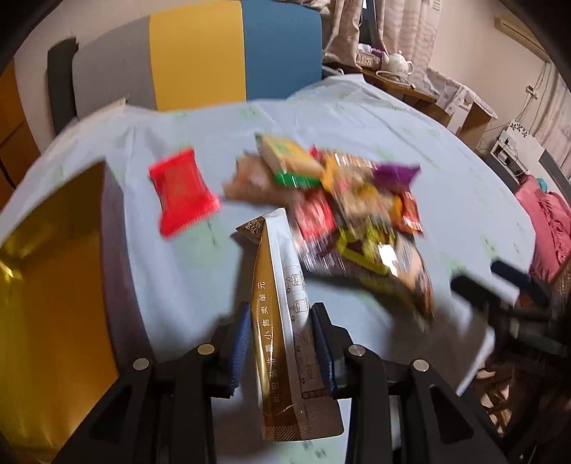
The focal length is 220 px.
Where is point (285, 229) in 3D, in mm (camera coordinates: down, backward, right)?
(-13, -139, 3)

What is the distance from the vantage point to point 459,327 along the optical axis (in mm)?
151

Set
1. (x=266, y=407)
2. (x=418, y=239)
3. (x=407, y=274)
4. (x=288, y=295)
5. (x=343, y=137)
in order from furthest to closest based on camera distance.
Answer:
(x=343, y=137) → (x=418, y=239) → (x=407, y=274) → (x=288, y=295) → (x=266, y=407)

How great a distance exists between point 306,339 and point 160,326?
0.358 feet

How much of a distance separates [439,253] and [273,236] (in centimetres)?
19.3

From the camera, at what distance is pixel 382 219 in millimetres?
196

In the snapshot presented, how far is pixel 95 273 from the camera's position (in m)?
0.155

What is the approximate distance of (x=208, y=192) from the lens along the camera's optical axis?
19.5 centimetres

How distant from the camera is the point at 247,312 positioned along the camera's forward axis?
0.353 ft

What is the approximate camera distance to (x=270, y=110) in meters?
0.348

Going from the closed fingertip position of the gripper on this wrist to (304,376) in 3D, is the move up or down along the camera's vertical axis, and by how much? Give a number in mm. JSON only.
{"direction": "down", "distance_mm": 25}

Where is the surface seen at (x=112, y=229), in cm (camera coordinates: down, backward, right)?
(-1.6, -13.9, -13.5)

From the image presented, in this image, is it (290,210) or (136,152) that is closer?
(290,210)

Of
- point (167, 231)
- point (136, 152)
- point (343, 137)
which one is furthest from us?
point (343, 137)

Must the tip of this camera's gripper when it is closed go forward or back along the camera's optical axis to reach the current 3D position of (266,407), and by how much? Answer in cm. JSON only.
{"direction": "back", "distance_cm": 4.7}

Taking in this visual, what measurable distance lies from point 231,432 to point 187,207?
0.610 feet

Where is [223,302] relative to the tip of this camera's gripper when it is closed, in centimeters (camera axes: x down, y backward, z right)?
(0.4, -2.2, -4.1)

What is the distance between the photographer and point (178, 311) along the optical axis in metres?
0.145

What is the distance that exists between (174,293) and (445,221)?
0.321 m

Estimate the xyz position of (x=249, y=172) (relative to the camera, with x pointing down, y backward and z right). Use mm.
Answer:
(-76, -206, -31)

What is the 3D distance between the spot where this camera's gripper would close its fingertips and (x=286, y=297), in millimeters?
18

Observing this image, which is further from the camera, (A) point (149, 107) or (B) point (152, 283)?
(A) point (149, 107)

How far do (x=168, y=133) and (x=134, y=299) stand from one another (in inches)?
10.78

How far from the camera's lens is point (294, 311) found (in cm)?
11.1

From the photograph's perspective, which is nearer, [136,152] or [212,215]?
[212,215]

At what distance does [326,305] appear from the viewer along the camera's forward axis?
6.23 inches

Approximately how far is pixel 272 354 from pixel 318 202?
141 mm
